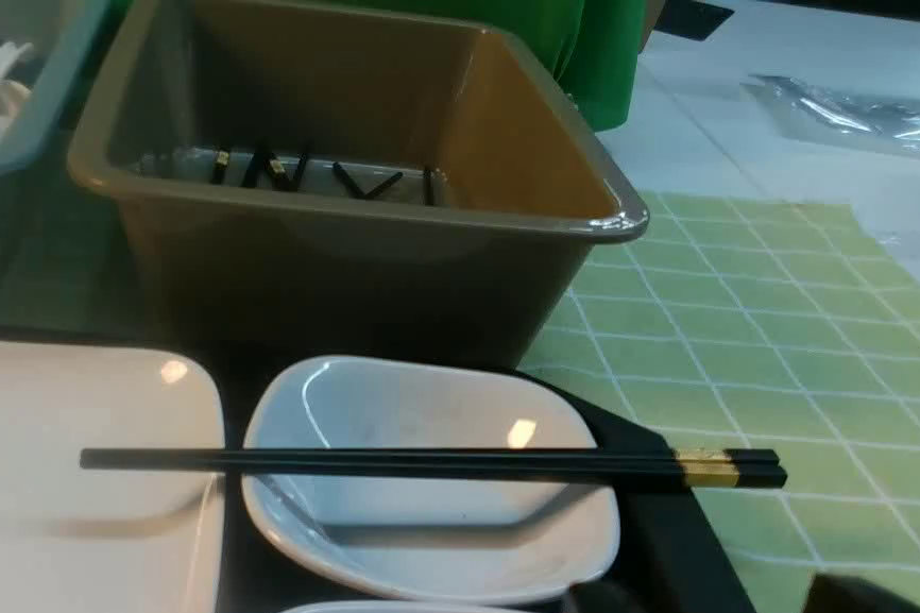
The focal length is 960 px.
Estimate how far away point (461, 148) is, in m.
0.585
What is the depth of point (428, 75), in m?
0.593
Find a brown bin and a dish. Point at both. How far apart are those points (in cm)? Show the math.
Brown bin: at (312, 272), depth ~ 38.4 cm
Dish: at (345, 402), depth ~ 36.1 cm
Gap in the image plane ~ 5.3 cm
Depth gap = 38.4 - 36.1 = 2.3 cm
Total distance = sqrt(gap in the image plane**2 + depth gap**2) = sqrt(5.3**2 + 2.3**2) = 5.8 cm
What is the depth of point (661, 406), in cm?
43.8
